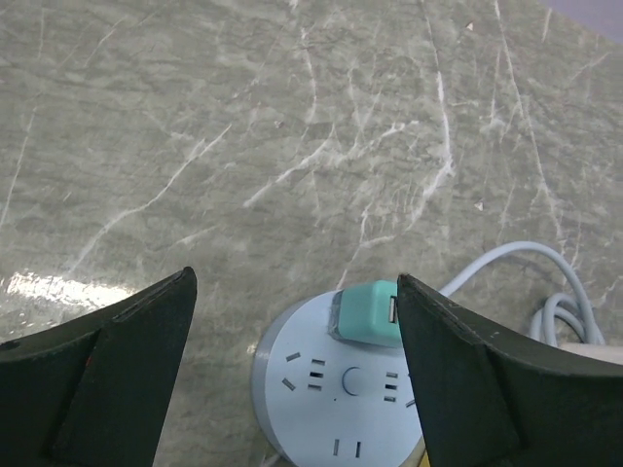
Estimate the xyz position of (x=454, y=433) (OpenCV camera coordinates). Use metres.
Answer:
(0.035, 0.048, 0.092)

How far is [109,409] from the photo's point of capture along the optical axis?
0.085 metres

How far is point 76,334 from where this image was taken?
84 mm

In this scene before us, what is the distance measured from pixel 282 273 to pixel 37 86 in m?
0.177

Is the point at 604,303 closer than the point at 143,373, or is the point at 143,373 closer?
the point at 143,373

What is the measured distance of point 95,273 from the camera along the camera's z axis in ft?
0.654

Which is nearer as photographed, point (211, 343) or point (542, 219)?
point (211, 343)

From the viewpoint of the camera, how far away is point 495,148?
343mm

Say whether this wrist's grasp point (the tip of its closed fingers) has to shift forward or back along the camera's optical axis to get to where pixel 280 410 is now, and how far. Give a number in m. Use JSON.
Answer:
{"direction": "forward", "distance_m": 0.038}

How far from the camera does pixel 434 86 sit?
33.5 cm

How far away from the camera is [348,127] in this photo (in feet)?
0.941

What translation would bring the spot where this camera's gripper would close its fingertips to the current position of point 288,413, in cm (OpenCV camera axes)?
(-0.5, 7.1, 3.9)

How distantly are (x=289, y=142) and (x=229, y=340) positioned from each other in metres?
0.137

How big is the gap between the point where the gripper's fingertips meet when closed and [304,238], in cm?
10.1

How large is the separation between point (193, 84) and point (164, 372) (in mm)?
197

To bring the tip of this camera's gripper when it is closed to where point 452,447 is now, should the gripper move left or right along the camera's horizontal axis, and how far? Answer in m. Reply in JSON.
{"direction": "right", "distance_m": 0.041}

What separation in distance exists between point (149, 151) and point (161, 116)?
2.6 cm

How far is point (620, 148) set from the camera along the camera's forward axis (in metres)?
0.420

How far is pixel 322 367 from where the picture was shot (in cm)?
20.0

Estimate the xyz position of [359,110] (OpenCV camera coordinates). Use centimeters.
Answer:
(3.8, -9.8, 29.6)

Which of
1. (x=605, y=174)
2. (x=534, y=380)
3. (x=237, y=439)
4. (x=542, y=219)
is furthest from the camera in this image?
(x=605, y=174)

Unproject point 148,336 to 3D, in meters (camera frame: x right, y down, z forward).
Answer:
(-0.045, 0.028, 0.106)

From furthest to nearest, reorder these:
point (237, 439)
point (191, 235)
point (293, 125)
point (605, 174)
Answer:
point (605, 174) → point (293, 125) → point (191, 235) → point (237, 439)

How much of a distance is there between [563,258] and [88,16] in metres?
0.410

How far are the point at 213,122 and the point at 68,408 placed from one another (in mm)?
208

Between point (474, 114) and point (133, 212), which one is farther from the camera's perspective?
point (474, 114)

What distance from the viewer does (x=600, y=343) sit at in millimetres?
310
